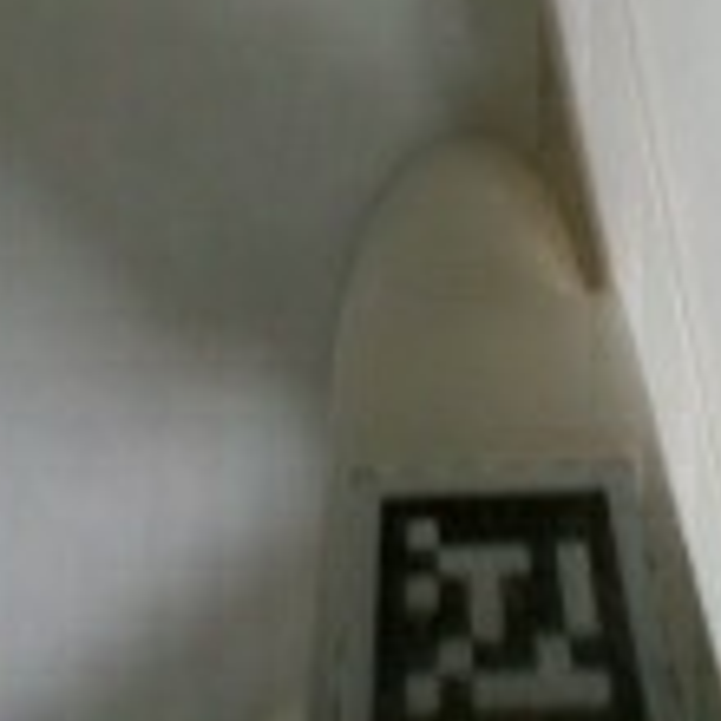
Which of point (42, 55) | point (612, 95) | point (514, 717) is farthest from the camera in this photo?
point (42, 55)

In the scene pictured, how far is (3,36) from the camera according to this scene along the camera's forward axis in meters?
0.128

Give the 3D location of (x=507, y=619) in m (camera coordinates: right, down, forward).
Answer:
(0.011, 0.011, 0.078)

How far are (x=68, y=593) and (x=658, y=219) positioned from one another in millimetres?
87

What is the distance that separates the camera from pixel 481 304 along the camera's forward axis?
3.93 inches

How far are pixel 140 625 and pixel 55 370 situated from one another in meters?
0.025

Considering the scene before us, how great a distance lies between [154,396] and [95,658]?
26mm

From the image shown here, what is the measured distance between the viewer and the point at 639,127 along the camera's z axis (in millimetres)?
106

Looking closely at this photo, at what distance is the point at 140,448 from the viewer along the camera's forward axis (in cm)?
14.4

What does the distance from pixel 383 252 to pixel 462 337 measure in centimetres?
3.4

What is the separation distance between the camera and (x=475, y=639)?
0.077m

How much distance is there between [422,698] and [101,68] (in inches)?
2.92

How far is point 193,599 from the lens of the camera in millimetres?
150

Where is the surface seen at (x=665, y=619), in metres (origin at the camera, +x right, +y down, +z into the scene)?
(0.023, 0.011, 0.077)

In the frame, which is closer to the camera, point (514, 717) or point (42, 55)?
point (514, 717)

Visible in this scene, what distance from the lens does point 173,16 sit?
0.128 meters

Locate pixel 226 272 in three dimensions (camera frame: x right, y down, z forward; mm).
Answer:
(-18, -7, 137)

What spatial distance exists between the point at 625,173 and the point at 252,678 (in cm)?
7.4

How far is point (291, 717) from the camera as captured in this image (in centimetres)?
15.5

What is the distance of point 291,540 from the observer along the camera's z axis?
14.8 cm

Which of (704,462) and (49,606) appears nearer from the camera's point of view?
(704,462)

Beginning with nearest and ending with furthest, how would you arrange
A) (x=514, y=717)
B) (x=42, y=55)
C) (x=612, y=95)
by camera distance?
(x=514, y=717) → (x=612, y=95) → (x=42, y=55)

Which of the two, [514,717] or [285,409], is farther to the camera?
[285,409]
